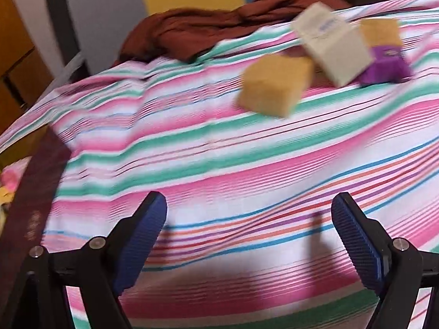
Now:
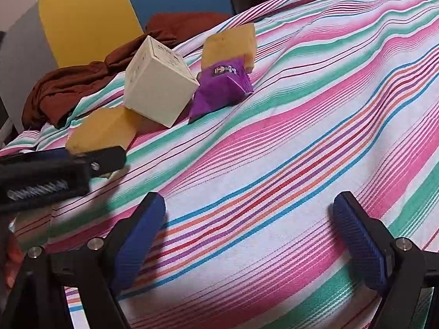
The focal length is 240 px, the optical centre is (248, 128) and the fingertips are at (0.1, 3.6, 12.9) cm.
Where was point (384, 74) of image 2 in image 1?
out of view
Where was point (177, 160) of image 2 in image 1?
[361, 115]
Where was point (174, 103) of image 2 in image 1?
[354, 68]
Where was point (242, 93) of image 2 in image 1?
[402, 76]
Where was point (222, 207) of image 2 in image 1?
[410, 156]
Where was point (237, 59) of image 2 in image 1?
[395, 47]
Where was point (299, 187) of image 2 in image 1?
out of view
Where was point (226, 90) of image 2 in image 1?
[392, 70]
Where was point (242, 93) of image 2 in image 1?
[403, 76]
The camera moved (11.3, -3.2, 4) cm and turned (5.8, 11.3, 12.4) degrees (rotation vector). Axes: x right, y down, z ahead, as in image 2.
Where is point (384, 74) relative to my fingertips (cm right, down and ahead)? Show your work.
Match in image 1: out of view, so can't triangulate
Estimated depth ≈ 18.3 cm
Right of the camera ≈ 12.1 cm
Down from the camera ≈ -4.8 cm
Offset = (right, down, depth) - fingertips = (12.1, -4.8, 18.3) - (0.1, 3.6, 12.9) = (12.0, -8.4, 5.4) cm
Would the fingertips close on that exact spot? no
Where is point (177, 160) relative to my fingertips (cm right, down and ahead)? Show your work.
Match in image 1: (361, 115)
Lens distortion: too large to triangulate
Estimated depth ≈ 17.7 cm
Right of the camera ≈ -5.5 cm
Down from the camera ≈ 2.5 cm
Offset = (right, down, depth) - fingertips = (-5.5, 2.5, 17.7) - (0.1, 3.6, 12.9) = (-5.6, -1.1, 4.8) cm
Would the fingertips close on that exact spot? no
